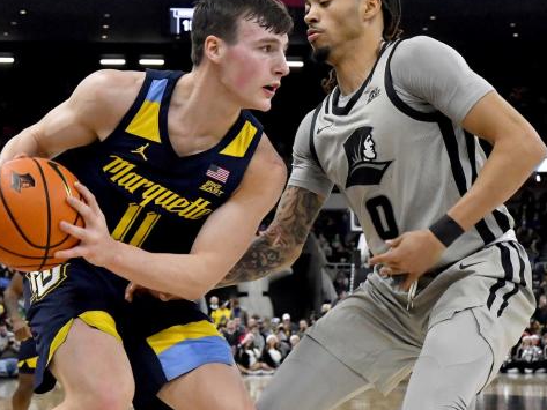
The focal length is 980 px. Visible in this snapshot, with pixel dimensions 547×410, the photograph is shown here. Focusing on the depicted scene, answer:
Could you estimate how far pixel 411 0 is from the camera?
27.1 m

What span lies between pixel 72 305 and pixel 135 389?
38 centimetres

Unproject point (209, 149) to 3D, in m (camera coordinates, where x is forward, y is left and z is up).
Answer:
(3.51, 0.23, 0.20)

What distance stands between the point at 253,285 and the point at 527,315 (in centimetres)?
2635

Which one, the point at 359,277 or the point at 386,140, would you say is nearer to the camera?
the point at 386,140

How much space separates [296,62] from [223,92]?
28.4 metres

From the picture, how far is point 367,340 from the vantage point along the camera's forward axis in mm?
3569

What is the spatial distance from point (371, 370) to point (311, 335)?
0.84 feet

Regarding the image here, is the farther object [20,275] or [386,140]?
[20,275]

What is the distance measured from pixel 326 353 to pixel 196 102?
1020mm

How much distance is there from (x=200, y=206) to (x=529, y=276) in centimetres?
117

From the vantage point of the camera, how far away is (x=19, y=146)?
131 inches

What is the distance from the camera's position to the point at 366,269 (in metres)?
12.3

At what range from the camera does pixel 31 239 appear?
2940 mm

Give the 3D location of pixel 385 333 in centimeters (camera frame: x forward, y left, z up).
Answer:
(360, -41, -47)

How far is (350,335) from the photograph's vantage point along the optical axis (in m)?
3.57

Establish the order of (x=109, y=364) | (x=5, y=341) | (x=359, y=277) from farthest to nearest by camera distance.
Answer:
(x=5, y=341), (x=359, y=277), (x=109, y=364)

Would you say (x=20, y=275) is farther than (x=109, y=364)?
Yes

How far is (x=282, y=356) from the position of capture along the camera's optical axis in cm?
2114

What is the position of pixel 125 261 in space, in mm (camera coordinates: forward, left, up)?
(3043, 461, -176)

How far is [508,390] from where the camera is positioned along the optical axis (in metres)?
15.9

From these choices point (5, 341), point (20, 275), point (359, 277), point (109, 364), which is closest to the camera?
point (109, 364)

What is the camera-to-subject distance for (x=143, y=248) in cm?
361
